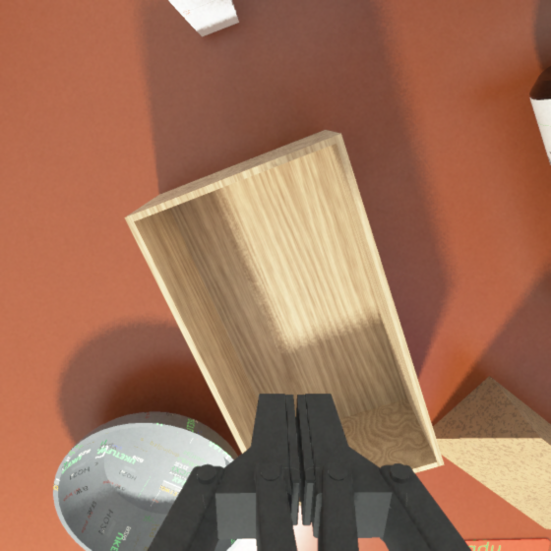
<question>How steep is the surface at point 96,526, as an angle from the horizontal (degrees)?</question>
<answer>65</answer>
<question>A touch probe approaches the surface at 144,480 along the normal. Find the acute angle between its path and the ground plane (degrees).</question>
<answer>90</answer>
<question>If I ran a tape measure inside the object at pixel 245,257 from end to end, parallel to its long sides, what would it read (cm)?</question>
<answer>13.9</answer>
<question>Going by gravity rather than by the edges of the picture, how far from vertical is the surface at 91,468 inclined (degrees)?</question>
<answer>42</answer>
